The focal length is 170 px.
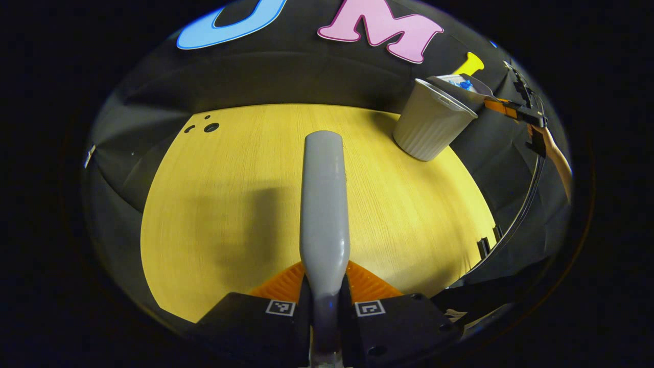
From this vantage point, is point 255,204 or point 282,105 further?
point 282,105

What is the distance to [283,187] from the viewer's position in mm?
304

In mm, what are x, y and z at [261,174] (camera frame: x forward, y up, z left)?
(314, 29, 133)

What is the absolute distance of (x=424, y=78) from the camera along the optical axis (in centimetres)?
35.7

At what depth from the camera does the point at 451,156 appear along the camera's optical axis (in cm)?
48.8

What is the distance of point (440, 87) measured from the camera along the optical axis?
1.185ft

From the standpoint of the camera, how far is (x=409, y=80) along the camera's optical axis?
38.7cm

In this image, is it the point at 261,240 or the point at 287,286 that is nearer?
the point at 287,286

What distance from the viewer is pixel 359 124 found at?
1.568ft

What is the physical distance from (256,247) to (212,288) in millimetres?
127

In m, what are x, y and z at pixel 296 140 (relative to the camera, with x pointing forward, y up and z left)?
(0.388, 0.133, 0.075)

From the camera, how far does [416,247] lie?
27.4cm

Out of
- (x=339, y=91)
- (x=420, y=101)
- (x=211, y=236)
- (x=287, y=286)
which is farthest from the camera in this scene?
(x=339, y=91)

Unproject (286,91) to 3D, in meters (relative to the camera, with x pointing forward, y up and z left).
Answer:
(0.444, 0.358, 0.131)

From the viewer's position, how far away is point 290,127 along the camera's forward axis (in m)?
0.418

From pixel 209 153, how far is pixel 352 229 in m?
0.383

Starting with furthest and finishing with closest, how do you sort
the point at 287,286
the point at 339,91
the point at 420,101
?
the point at 339,91, the point at 420,101, the point at 287,286

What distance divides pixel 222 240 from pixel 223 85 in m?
0.500

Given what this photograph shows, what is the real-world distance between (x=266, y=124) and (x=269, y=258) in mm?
383

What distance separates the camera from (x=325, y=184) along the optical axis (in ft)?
0.395

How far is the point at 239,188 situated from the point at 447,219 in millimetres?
482

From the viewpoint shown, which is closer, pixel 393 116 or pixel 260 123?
pixel 260 123

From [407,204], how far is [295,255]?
261 millimetres
